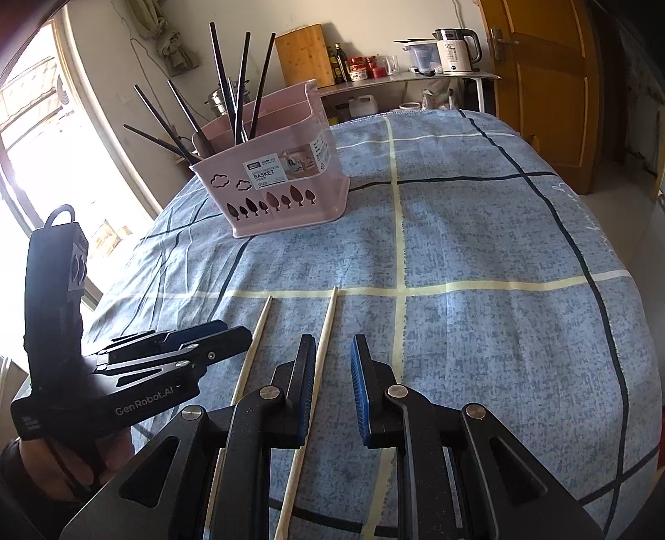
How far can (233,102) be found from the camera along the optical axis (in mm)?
181

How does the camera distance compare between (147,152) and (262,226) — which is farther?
(147,152)

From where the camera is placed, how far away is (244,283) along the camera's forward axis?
0.773 feet

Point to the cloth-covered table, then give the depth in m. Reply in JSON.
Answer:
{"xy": [499, 249], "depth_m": 0.170}

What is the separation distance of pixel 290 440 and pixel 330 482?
0.079m

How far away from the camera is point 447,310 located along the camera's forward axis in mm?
157

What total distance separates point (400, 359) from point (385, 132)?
405 mm

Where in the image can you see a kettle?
(455,56)

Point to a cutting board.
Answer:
(304,54)

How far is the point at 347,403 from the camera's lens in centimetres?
13.9

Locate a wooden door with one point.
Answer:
[553, 83]

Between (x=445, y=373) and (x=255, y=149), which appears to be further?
(x=255, y=149)

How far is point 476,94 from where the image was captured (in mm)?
931

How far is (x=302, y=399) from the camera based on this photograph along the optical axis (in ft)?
0.262

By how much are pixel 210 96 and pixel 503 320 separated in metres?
1.665

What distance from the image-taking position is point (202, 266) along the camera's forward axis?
0.921 ft

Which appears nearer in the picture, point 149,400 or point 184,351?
point 149,400

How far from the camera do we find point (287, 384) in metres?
0.086

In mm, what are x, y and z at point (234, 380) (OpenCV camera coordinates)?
(-72, 76, 172)

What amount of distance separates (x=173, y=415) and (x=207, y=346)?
90 millimetres

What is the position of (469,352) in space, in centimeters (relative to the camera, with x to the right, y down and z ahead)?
(8.4, 4.5, 13.3)
